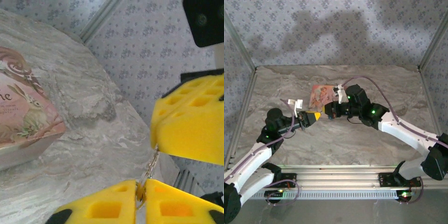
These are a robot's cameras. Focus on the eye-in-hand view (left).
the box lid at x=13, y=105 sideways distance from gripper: 173mm left
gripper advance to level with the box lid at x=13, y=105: 172mm
